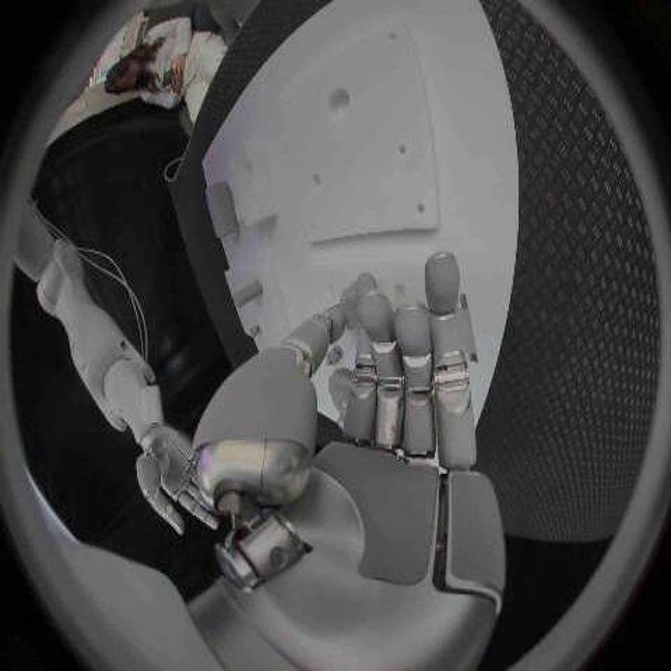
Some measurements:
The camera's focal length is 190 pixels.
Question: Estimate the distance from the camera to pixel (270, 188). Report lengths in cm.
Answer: 16.2 cm.

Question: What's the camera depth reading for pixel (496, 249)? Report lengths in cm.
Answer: 8.6 cm.

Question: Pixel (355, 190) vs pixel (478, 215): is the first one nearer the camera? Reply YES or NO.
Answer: NO.

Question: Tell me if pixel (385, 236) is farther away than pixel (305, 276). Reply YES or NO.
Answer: NO.

